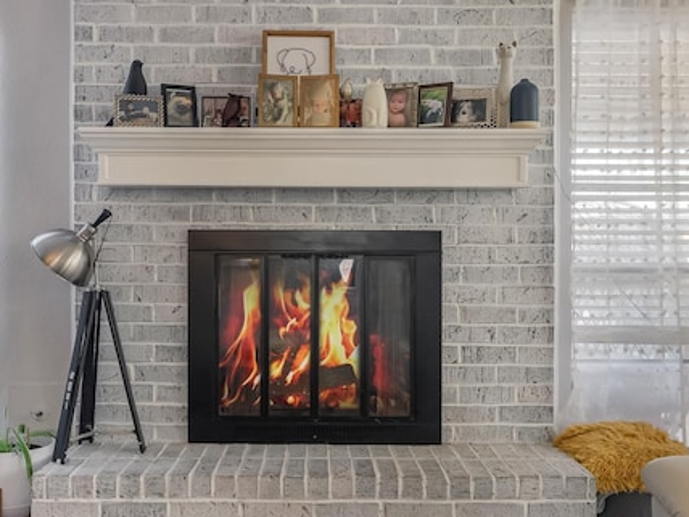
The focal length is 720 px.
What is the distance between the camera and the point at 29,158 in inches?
114

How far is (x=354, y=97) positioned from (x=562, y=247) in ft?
3.41

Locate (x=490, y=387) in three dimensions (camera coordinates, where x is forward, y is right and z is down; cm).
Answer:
(282, 56, 50)

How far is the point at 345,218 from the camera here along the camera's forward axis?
281 centimetres

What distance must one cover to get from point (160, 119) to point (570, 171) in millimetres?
1634

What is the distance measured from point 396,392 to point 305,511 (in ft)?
2.12

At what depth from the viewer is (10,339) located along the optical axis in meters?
2.90

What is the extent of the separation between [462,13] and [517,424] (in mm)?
1601

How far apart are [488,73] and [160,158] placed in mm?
1299

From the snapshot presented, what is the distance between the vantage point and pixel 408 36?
9.24 feet

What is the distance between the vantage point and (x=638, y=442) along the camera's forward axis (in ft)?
8.70

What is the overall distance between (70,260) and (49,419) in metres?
0.81

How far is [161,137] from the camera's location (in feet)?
8.60

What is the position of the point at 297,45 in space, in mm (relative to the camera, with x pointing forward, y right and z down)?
(2759, -182, -810)

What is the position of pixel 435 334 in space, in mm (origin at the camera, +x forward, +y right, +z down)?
(2807, 349, 292)

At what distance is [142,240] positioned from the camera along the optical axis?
278cm

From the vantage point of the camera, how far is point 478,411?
9.25ft

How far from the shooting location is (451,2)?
2824mm
